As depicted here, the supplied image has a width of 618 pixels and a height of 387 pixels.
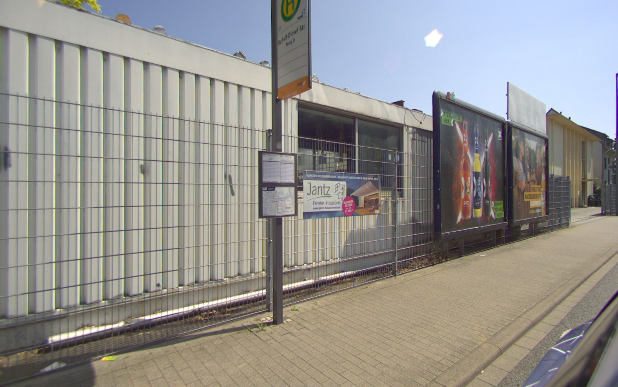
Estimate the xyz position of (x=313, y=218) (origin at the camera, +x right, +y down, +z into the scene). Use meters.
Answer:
(0.12, 0.38, 4.44)

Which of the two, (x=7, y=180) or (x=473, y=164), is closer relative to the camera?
(x=7, y=180)

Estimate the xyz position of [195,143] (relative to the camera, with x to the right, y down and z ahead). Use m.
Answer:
(-1.22, -0.49, 3.54)

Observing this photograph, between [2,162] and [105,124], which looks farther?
[105,124]

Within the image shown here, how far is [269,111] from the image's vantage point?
441cm

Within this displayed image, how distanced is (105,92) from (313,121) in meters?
4.90

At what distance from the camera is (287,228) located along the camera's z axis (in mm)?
4515

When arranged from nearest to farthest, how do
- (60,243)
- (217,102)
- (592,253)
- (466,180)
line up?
(60,243) → (217,102) → (466,180) → (592,253)

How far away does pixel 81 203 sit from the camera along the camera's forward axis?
2.98 metres

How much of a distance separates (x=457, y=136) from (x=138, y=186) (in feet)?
19.8

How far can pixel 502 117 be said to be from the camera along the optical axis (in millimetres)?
8260

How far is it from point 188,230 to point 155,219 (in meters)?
0.37

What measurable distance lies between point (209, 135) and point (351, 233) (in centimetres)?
287

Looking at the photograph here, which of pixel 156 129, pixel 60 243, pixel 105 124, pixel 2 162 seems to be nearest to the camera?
pixel 2 162

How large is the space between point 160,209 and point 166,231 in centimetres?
25

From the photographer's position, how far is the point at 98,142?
3.03 metres

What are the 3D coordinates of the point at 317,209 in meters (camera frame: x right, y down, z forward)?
(0.17, 0.25, 4.22)

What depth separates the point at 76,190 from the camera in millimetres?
2995

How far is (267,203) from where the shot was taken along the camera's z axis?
3337mm

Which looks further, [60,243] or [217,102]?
[217,102]

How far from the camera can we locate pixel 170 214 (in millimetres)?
3526

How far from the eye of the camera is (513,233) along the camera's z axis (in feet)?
29.7

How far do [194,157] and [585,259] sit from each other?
317 inches
